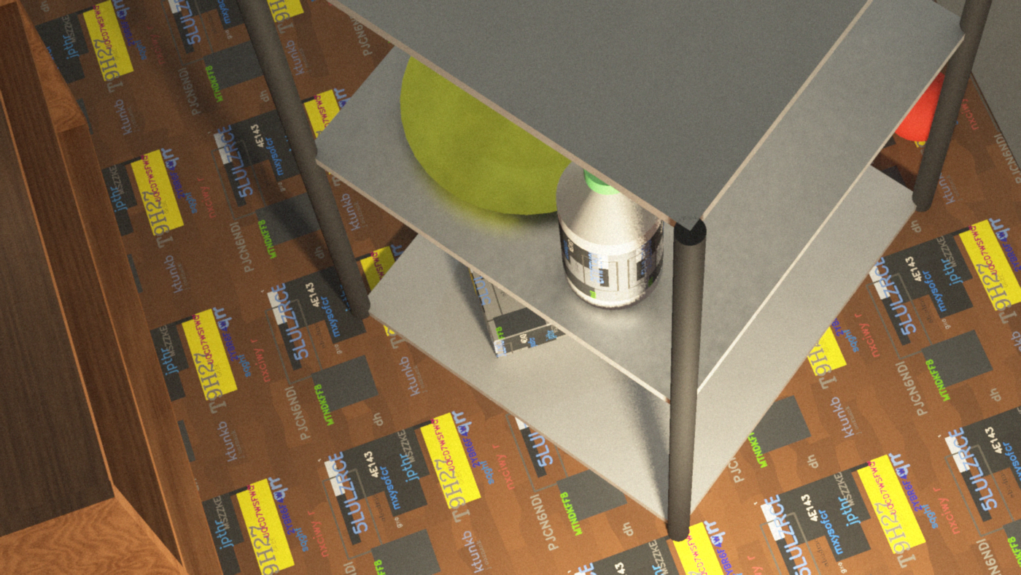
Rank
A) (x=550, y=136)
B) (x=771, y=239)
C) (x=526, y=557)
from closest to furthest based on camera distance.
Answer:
(x=550, y=136), (x=771, y=239), (x=526, y=557)

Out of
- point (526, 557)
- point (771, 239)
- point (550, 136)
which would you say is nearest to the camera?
point (550, 136)

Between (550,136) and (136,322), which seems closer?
(550,136)

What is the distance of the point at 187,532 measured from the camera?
65.11 inches

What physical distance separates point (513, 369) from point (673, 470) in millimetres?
254

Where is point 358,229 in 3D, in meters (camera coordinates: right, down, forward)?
(-0.125, -0.048, 1.751)

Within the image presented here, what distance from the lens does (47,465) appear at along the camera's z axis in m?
1.238

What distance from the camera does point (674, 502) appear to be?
153.7 cm

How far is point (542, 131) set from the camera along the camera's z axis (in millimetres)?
1118

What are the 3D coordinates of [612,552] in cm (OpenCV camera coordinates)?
(7.8, 20.3, 163.8)

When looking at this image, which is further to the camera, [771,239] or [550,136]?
[771,239]

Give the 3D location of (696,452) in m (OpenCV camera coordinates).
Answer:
(0.144, 0.128, 1.652)

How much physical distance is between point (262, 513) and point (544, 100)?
0.643 meters

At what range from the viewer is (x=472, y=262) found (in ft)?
4.621

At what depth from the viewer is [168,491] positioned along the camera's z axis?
166.7cm

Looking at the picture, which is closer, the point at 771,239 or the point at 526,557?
the point at 771,239

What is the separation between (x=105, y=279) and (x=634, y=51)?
732 millimetres

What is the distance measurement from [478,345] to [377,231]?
5.32 inches

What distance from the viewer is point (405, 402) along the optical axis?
5.554 feet

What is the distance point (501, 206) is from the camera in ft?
4.615

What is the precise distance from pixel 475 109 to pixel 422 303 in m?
0.303

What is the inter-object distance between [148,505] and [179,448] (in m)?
0.236

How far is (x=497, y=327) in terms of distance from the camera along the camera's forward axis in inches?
65.36
